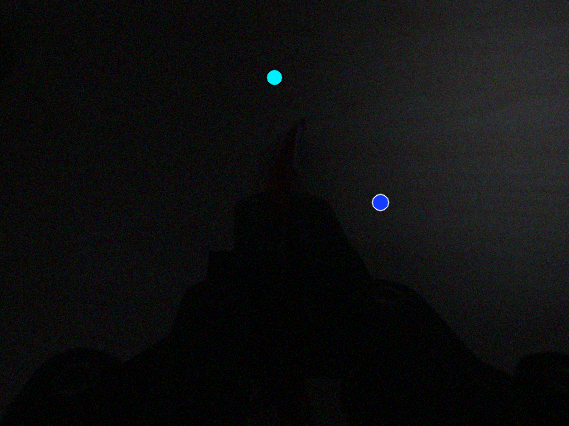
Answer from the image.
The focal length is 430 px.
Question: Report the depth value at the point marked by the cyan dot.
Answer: 22.3 centimeters

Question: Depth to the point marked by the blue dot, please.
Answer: 17.7 centimeters

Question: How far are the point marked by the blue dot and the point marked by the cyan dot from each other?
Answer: 9.2 centimeters

